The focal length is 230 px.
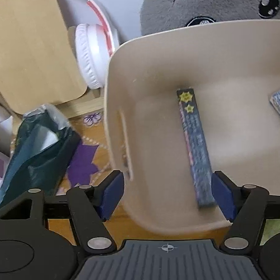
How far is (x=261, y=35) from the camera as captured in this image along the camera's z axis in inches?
10.17

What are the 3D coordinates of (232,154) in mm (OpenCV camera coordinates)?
(125, 21, 301)

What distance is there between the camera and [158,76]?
0.307 m

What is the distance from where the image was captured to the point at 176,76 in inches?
12.32

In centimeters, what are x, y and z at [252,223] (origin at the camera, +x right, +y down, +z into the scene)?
(3.7, 2.9, 6.9)

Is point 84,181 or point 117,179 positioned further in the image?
point 84,181

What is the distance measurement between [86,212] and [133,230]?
8.81 inches

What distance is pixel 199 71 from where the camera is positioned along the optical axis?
1.017 feet

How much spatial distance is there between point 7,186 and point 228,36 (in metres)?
0.338

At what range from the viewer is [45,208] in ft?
0.298

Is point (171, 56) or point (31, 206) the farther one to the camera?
point (171, 56)

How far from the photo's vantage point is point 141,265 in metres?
0.056

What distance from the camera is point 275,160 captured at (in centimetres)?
28.7

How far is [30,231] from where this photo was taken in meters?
0.067

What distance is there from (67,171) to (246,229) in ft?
0.979

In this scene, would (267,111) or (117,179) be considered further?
(267,111)

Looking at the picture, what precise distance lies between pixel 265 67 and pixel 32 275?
359 mm
